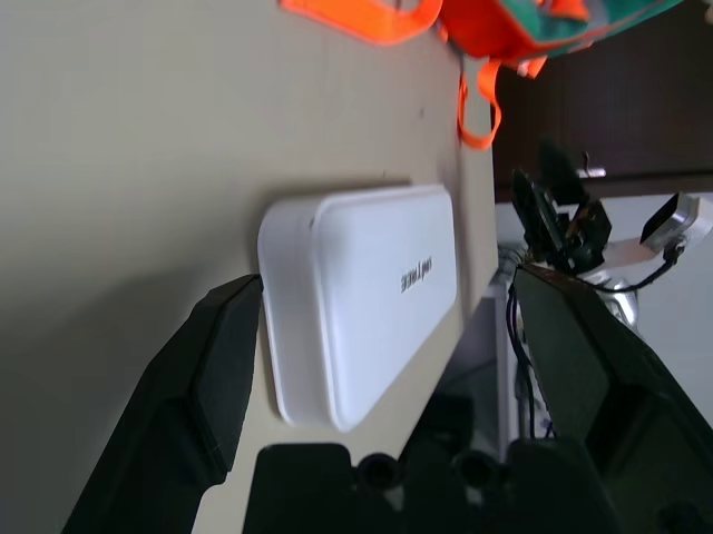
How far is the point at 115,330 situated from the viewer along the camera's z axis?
0.105 meters

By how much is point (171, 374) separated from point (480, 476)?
55 mm

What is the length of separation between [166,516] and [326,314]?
94 millimetres

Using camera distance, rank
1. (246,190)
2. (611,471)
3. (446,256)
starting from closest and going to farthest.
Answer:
1. (611,471)
2. (246,190)
3. (446,256)

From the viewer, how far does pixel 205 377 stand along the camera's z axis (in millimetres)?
82

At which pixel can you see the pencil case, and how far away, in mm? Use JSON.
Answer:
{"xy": [501, 25], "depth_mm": 369}

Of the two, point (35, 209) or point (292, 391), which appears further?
point (292, 391)

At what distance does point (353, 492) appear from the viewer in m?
0.060

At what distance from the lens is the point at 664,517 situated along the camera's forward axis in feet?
0.206

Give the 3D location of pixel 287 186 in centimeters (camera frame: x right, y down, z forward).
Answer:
(-2.7, -3.2, 16.9)

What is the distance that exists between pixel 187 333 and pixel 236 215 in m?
0.060

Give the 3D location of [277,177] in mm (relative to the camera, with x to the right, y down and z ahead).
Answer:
(-29, -34, 162)

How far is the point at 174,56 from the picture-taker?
116 mm

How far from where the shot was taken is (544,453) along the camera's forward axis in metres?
0.065

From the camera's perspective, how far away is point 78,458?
0.322 ft

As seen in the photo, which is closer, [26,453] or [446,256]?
[26,453]

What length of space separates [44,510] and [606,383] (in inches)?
4.48

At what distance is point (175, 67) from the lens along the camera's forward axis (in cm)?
11.7
